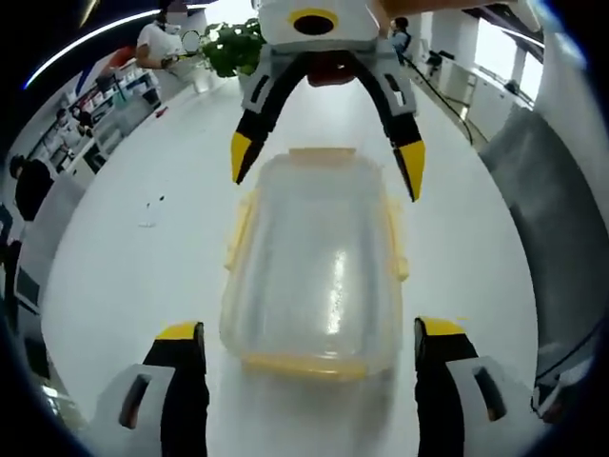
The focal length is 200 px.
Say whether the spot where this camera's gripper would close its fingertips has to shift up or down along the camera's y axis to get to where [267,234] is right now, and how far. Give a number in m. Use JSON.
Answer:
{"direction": "up", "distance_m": 0.045}

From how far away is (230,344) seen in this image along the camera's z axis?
0.159 metres

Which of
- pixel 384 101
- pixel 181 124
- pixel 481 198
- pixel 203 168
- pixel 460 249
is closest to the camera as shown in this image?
pixel 384 101

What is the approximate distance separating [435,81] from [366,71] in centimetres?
450.9

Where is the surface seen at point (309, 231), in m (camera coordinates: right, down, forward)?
(0.000, 0.002, 0.218)

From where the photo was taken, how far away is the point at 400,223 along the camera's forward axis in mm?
219

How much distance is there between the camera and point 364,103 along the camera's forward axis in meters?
0.400

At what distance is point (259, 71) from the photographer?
0.122 meters

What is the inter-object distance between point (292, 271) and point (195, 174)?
24.7cm

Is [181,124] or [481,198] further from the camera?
[181,124]

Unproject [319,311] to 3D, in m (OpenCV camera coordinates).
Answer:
(0.009, 0.074, 0.174)

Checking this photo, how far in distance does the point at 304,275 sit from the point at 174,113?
0.776 m

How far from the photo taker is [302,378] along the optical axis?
140 millimetres

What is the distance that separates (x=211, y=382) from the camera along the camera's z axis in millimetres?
136

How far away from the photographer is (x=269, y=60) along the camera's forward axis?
0.115 m

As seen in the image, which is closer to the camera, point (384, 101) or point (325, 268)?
point (384, 101)

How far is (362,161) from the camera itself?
0.277 metres

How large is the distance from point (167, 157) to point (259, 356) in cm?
43.6

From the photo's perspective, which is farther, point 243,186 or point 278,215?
point 243,186

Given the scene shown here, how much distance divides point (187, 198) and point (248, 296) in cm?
19.1

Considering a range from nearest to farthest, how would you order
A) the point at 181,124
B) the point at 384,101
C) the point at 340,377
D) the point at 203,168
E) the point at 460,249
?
the point at 384,101 < the point at 340,377 < the point at 460,249 < the point at 203,168 < the point at 181,124

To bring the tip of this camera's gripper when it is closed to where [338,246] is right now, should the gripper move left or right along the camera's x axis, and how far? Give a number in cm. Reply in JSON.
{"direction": "right", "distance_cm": 3.2}

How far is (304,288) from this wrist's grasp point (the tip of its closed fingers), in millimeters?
63

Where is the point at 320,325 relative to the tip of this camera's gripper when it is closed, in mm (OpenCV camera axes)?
(12, 35, 42)

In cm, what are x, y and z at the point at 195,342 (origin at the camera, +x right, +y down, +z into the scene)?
(-5.4, 5.3, 7.3)

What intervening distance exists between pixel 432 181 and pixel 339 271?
19.8cm

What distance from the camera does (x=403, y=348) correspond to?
14.7 cm
